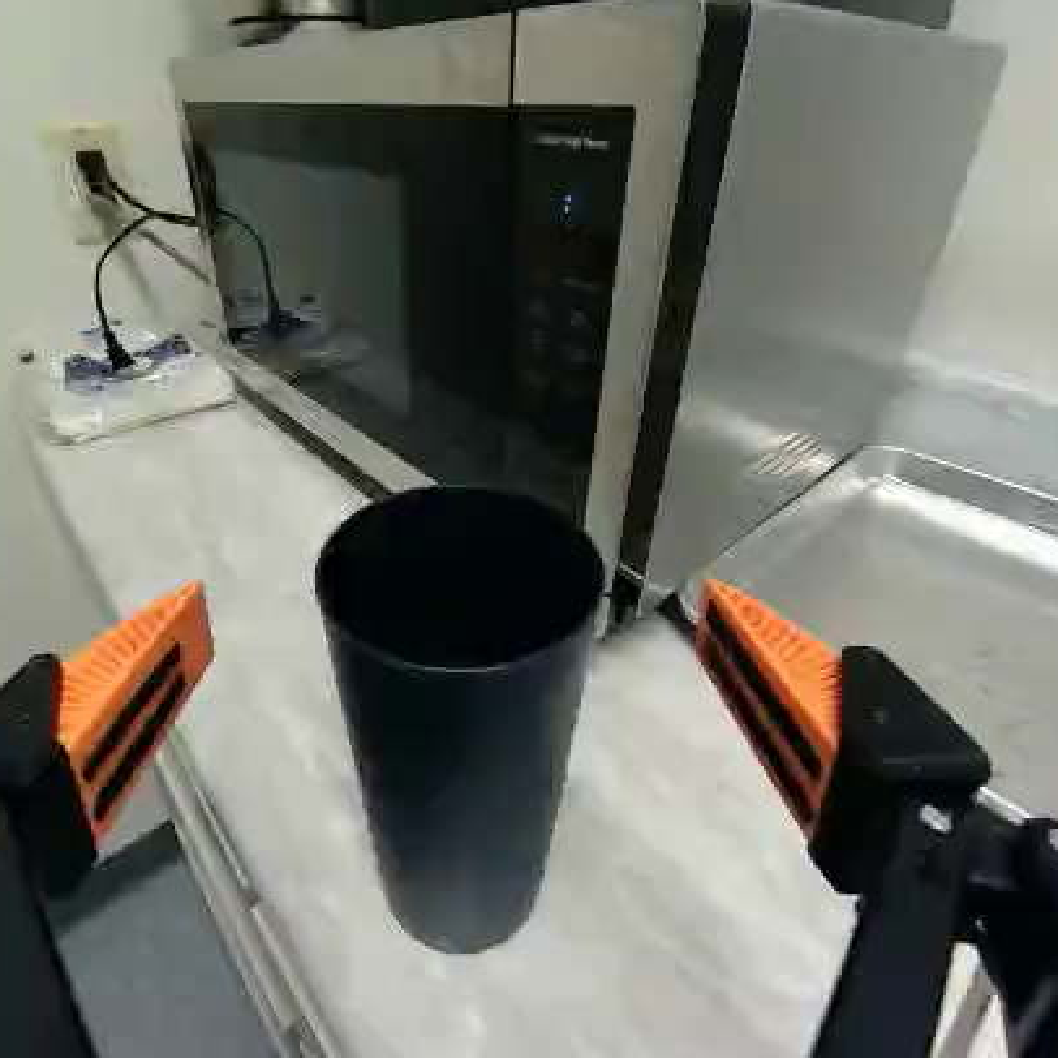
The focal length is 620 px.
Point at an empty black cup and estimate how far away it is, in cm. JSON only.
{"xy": [462, 720], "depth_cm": 16.2}
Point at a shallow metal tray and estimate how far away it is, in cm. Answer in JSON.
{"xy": [986, 618], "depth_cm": 39.4}
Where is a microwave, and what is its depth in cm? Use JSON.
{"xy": [452, 251], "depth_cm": 32.6}
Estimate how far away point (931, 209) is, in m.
0.408
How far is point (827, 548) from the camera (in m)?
0.458
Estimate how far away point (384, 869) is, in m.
0.234
